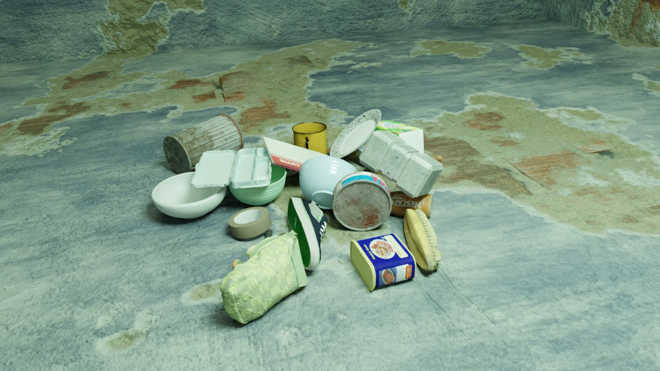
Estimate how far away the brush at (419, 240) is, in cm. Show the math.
Edges: (411, 208), (432, 271)
Physical size across the view ~ 13.8 cm
Apparent size = sqrt((432 - 411)**2 + (271 - 208)**2) = 66 px
Focal length ~ 470 px
Depth = focal length * physical size / apparent size = 470 * 13.8 / 66 = 98.3 cm
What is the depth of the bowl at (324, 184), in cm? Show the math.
Edges: (336, 157), (307, 199)
Physical size across the view ~ 12.1 cm
Apparent size = sqrt((336 - 307)**2 + (199 - 157)**2) = 51 px
Depth = focal length * physical size / apparent size = 470 * 12.1 / 51 = 111.5 cm
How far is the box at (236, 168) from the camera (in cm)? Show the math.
Edges: (195, 168), (271, 167)
Physical size across the view ~ 18.9 cm
Apparent size = sqrt((271 - 195)**2 + (168 - 167)**2) = 76 px
Depth = focal length * physical size / apparent size = 470 * 18.9 / 76 = 116.9 cm
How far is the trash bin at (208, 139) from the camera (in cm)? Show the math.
Edges: (166, 159), (239, 128)
Physical size across the view ~ 23.2 cm
Apparent size = sqrt((239 - 166)**2 + (159 - 128)**2) = 79 px
Depth = focal length * physical size / apparent size = 470 * 23.2 / 79 = 138.0 cm
